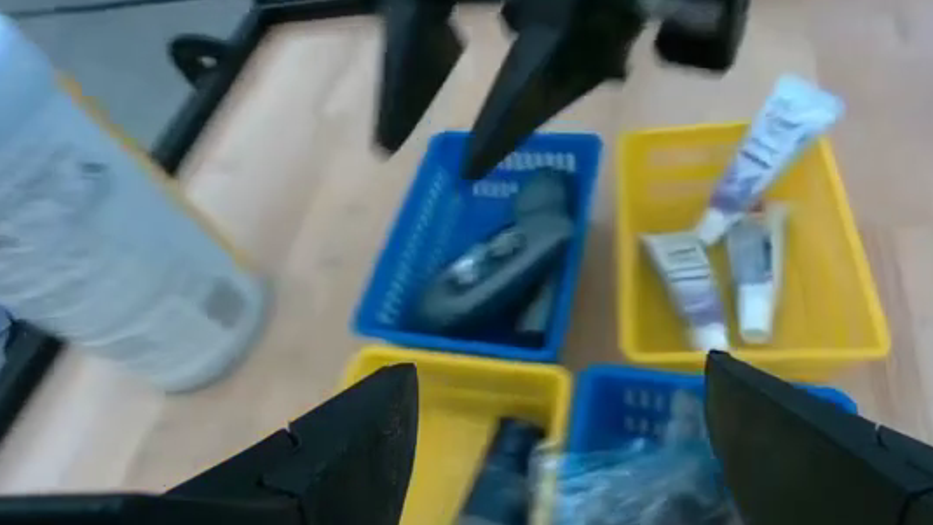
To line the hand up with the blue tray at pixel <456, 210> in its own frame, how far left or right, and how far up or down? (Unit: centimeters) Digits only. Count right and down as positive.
[-4.5, +3.4]
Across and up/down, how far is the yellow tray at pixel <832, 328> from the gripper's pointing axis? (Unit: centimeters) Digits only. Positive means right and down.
[+15.2, +6.5]
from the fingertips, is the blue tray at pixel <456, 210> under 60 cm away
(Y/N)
Y
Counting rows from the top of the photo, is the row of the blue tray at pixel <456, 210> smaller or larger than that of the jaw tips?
smaller
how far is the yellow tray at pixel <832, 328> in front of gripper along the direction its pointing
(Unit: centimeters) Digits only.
15.8
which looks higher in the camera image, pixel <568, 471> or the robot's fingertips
the robot's fingertips
